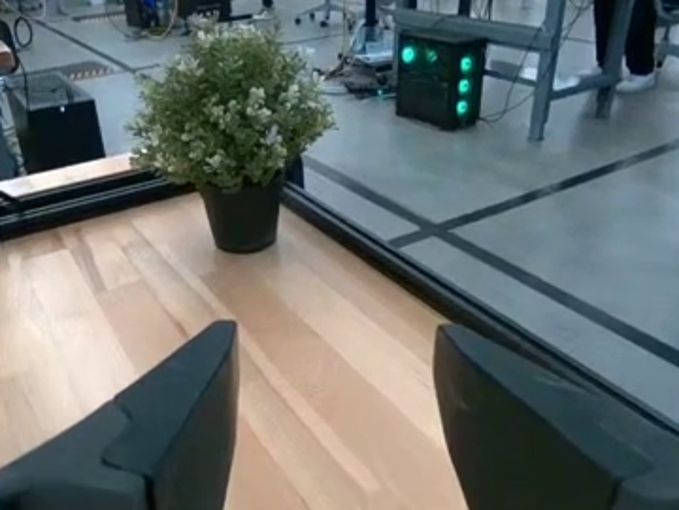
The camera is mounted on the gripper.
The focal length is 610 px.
camera to pixel (257, 480) longer than camera to pixel (16, 306)? Reply YES or NO. -> NO
i need the depth for pixel (191, 320) -> 51.9 centimeters
Between pixel (491, 155) and pixel (557, 490), what's closest to the camera? -> pixel (557, 490)
the depth at pixel (14, 237)? -> 64.8 centimeters
